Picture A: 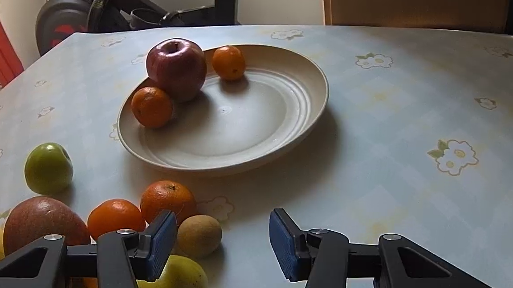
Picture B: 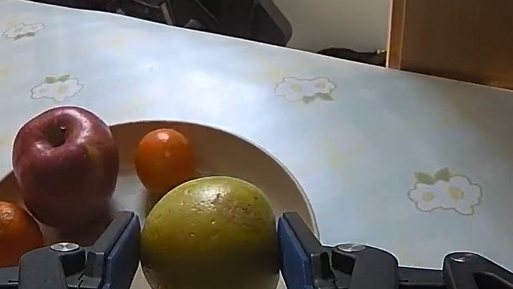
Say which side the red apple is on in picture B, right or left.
Left.
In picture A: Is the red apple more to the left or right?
Left.
